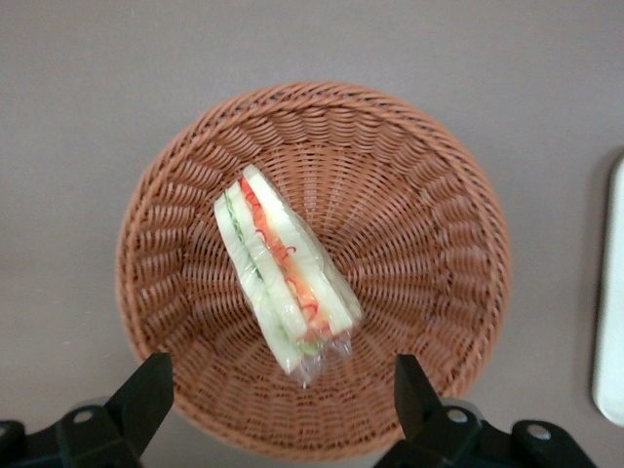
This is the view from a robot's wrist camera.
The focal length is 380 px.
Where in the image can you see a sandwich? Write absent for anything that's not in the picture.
[282, 272]

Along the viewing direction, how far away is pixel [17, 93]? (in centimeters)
30.1 centimetres

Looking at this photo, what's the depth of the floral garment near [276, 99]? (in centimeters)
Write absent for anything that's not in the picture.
absent

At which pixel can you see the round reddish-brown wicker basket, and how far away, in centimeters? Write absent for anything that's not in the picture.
[428, 195], 30.6 centimetres

